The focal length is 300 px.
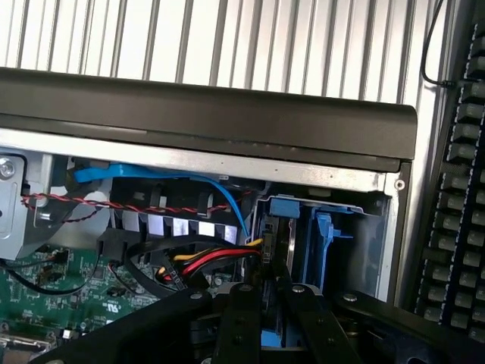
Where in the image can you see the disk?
(274, 337)

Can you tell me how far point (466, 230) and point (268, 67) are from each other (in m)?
0.259

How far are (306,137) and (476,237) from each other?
23.1cm

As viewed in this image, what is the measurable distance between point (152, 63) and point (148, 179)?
0.181 meters

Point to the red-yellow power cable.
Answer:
(220,253)

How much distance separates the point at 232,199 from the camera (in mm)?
210

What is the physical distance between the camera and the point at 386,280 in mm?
150

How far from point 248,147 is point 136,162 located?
62 mm

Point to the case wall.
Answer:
(227, 113)

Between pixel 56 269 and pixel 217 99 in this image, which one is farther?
pixel 56 269

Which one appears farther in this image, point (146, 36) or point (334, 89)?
point (146, 36)

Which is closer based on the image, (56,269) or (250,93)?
(250,93)

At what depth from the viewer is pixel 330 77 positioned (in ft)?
1.076

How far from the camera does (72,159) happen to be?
200mm

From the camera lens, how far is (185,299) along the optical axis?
100mm

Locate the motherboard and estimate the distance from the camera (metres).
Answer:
[59,295], 0.312 metres

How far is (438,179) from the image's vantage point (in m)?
0.290

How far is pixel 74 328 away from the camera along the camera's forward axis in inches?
12.82

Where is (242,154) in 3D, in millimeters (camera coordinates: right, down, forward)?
(0, -16, 157)

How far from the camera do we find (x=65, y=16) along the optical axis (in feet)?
1.174

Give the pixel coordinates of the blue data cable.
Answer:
(220, 189)

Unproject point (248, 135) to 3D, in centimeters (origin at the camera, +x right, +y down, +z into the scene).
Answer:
(0.3, -2.6, 15.5)

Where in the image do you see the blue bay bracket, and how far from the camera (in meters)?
(323, 242), 0.191 meters
